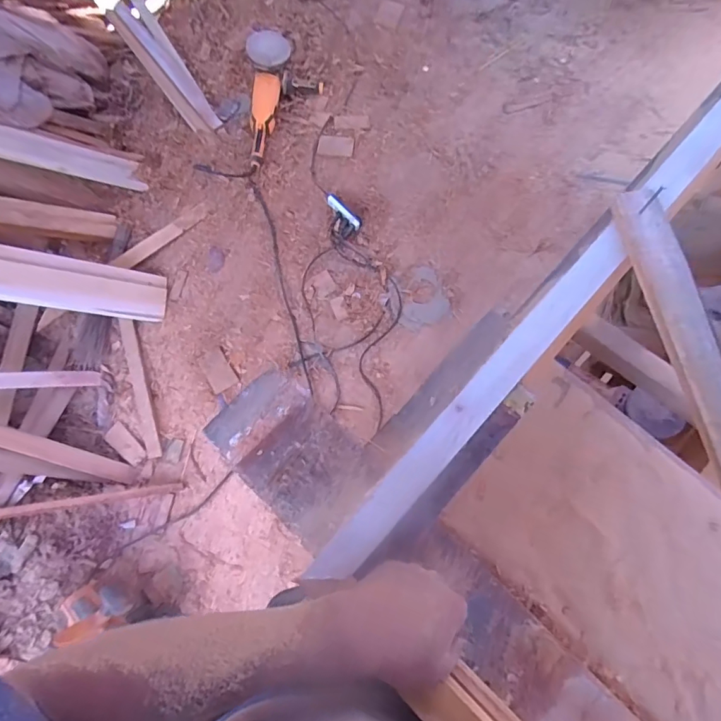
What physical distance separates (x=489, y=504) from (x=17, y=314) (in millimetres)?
1532

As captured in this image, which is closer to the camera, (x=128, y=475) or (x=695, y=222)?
(x=695, y=222)

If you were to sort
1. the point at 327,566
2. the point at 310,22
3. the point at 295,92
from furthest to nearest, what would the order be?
the point at 310,22, the point at 295,92, the point at 327,566

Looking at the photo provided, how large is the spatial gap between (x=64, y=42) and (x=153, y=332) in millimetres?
1218

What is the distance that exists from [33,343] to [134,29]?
139.3cm

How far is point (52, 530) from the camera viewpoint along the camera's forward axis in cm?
123.2

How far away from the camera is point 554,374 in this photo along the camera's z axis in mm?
542

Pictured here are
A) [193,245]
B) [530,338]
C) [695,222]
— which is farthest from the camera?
[193,245]

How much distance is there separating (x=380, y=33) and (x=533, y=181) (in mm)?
928

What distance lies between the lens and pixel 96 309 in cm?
141.6

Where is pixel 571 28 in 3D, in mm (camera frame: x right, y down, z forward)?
(834, -1311, 1787)

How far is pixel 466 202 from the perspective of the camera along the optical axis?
5.154 ft

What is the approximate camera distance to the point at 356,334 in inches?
56.70

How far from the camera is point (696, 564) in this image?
478 mm

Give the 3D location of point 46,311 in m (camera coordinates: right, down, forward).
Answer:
(-0.971, -0.151, 1.398)

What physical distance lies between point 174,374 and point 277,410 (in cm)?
99.3

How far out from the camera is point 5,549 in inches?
46.58

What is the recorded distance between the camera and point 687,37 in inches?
66.08

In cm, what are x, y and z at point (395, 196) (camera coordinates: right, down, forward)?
(12.3, -57.5, 158.8)

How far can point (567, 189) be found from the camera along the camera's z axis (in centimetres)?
149.0

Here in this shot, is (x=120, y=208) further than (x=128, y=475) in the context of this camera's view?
Yes

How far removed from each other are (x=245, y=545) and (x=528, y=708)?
100.3 cm

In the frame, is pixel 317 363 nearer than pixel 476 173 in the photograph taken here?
Yes
